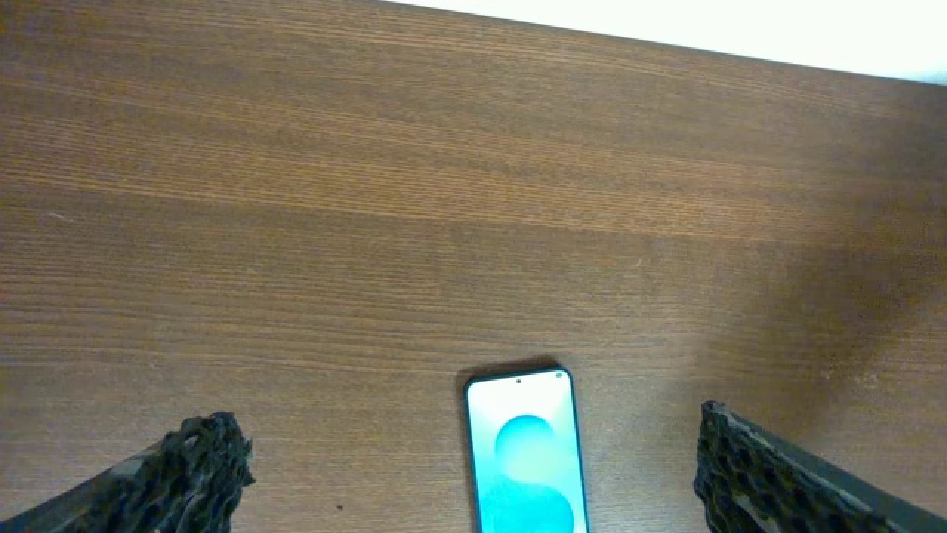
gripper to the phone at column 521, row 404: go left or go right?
right
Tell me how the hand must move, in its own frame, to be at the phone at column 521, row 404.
3.2 cm right, 15.6 cm down, 18.2 cm forward
